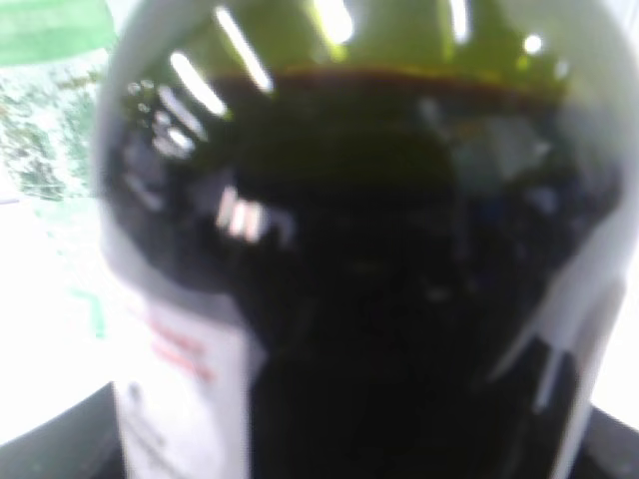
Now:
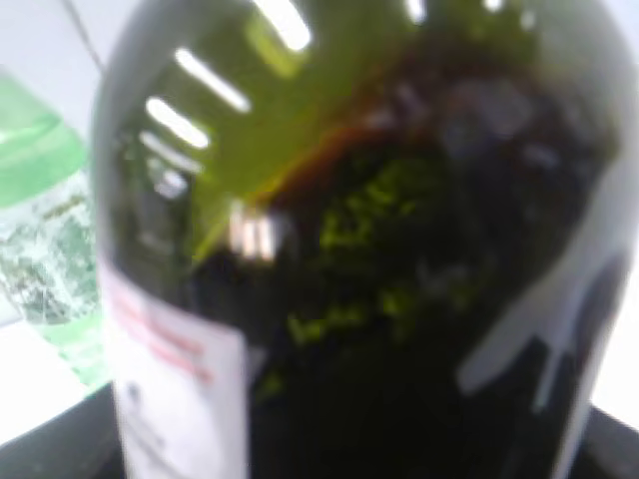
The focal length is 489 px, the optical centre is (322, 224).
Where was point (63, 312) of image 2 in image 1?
[58, 190]
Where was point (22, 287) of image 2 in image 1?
[22, 154]
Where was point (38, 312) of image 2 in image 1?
[33, 184]
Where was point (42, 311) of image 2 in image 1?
[38, 184]
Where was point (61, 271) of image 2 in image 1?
[65, 147]
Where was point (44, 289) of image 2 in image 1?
[44, 162]
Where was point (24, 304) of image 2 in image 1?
[21, 173]
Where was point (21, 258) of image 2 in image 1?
[27, 124]
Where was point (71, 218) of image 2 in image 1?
[85, 94]
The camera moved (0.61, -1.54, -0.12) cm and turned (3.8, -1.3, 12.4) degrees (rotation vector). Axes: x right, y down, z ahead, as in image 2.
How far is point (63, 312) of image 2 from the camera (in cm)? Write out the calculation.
In image 1: (58, 190)
Lens distortion: small
Corrected for the turn = (58, 190) rotated by (-3.8, 1.3, -12.4) degrees = (74, 278)
Shift in y = 278 - 312 = -34 px
Pixels from centre = 278 - 224 = 54 px
Depth = (focal length * move down - pixels from centre * move ahead) / shift = (489 * (-1.54) - 54 * (-0.12)) / (-34) = (-753.06 - (-6.48)) / (-34) = -746.58 / (-34) = 22.0 cm
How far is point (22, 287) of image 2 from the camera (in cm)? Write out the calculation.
In image 1: (22, 154)
Lens distortion: small
Corrected for the turn = (22, 154) rotated by (-3.8, 1.3, -12.4) degrees = (33, 251)
Shift in y = 251 - 287 = -36 px
Pixels from centre = 251 - 224 = 27 px
Depth = (focal length * move down - pixels from centre * move ahead) / shift = (489 * (-1.54) - 27 * (-0.12)) / (-36) = (-753.06 - (-3.24)) / (-36) = -749.82 / (-36) = 20.8 cm
